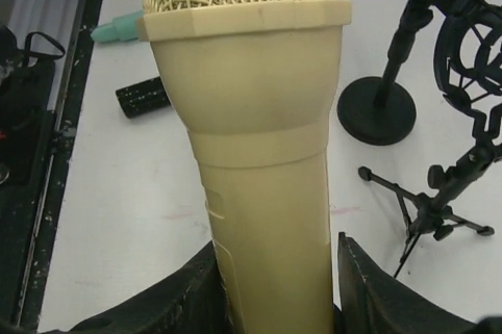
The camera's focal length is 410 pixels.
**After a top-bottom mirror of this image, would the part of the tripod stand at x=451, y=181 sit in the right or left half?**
right

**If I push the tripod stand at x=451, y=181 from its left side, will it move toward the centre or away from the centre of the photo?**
away from the centre

